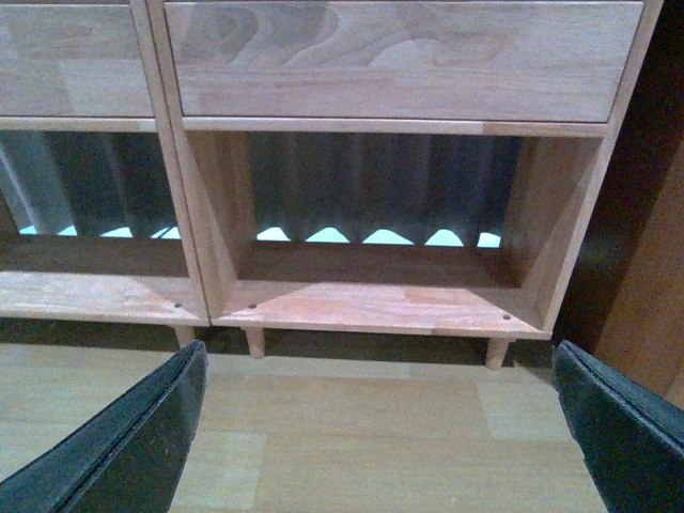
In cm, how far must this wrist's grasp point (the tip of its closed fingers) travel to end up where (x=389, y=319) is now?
68.6

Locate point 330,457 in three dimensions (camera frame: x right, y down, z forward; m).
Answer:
(-0.018, 0.305, 0.658)

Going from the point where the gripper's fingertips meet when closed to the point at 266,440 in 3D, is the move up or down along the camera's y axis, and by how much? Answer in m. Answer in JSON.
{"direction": "down", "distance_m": 0.266}

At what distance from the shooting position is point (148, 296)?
0.797 metres

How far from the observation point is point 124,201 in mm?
943

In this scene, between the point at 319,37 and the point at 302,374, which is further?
the point at 302,374

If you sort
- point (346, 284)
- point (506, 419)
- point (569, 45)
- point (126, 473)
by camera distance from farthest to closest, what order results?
point (346, 284)
point (506, 419)
point (569, 45)
point (126, 473)

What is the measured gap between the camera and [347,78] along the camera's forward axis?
509 mm

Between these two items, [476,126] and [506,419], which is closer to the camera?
[476,126]

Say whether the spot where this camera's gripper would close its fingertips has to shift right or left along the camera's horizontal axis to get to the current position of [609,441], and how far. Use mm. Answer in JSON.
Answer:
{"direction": "right", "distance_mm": 44}

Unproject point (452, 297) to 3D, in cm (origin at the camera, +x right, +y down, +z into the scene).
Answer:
(21.2, 6.9, 81.7)

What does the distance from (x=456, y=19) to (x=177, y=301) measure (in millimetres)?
633

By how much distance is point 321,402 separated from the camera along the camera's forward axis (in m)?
0.742

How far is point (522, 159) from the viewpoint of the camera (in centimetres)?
80.0

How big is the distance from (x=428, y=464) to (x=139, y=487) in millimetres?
657

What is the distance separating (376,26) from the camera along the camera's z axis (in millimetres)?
479

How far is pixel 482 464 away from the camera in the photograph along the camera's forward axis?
2.123ft

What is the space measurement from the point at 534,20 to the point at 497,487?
2.022 ft

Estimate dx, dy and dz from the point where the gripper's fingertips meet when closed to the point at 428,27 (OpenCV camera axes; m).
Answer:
(0.089, -0.288, 0.377)

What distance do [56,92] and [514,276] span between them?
2.646ft

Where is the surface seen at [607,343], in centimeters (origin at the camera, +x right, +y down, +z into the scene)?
(44.2, 13.7, 70.2)

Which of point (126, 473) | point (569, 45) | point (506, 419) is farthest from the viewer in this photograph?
point (506, 419)

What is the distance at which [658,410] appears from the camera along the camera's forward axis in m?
0.074

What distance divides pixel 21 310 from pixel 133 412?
91.6cm

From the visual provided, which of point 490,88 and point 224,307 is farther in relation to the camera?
point 224,307

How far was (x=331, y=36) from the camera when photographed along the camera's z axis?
1.599 ft

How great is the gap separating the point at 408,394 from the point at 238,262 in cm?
41.4
